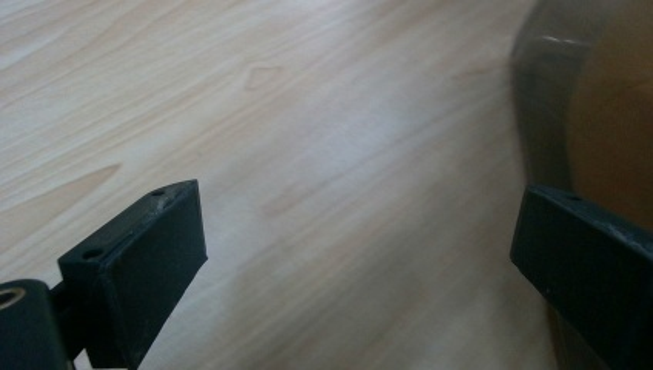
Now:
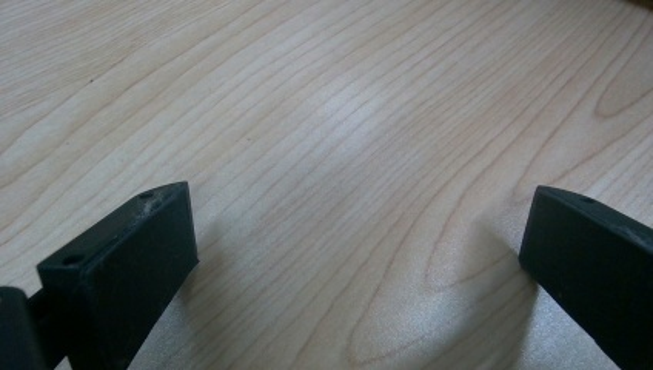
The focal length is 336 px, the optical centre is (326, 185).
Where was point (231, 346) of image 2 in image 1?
out of view
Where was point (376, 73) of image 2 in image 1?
out of view
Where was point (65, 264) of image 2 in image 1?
on the gripper
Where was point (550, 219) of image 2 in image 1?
on the gripper
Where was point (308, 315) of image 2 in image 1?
out of view
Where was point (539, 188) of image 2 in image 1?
on the gripper
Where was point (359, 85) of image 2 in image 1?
out of view
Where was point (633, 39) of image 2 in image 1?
out of view
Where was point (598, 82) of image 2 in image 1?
out of view
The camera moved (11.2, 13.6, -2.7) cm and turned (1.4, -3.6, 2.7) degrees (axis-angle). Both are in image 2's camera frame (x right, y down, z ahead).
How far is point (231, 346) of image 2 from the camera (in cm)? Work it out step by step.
Match in image 1: out of view, so can't triangulate
Estimated depth: about 8.6 cm
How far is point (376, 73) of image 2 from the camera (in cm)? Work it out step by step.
Match in image 1: out of view, so can't triangulate
Estimated depth: about 12.5 cm
